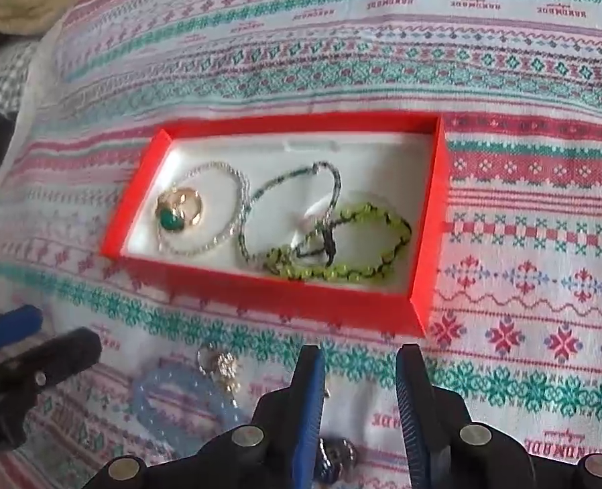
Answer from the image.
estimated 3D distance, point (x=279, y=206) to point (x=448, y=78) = 13.8 cm.
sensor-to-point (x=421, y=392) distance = 8.9 cm.
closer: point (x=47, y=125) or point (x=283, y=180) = Point (x=283, y=180).
